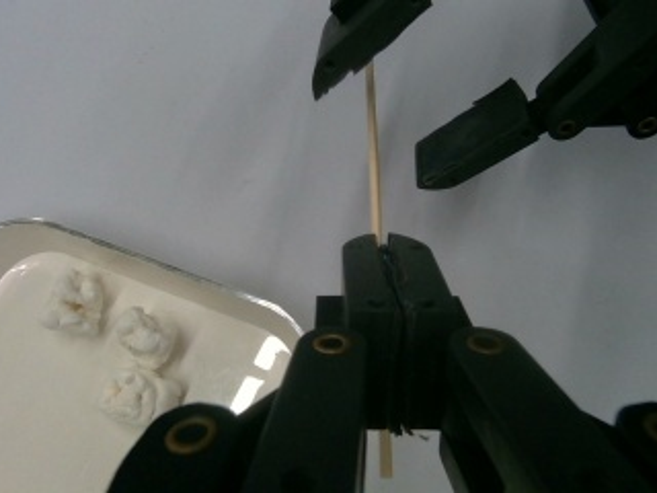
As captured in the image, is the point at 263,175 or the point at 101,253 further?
the point at 263,175

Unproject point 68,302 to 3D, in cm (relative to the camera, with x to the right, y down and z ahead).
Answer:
(-9.6, 2.1, 16.4)

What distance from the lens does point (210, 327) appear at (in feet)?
0.56

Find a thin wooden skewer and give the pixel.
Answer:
(374, 155)

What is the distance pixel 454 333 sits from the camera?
7.4cm

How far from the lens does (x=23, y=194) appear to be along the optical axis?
197mm

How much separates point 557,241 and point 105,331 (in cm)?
18.1

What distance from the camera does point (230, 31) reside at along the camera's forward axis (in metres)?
0.22

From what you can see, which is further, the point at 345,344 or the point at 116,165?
the point at 116,165

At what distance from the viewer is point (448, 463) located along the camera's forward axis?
7.5cm

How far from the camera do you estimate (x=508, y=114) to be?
131 mm

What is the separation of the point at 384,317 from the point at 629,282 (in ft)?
0.45

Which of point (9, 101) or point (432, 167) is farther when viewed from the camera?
point (9, 101)

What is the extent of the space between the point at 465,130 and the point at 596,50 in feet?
0.13

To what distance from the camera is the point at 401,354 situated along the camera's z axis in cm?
8.1

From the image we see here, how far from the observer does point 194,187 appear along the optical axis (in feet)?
0.63

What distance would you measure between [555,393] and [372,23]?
9.3cm

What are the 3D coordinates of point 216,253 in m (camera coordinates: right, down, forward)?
(-0.046, 0.003, 0.183)
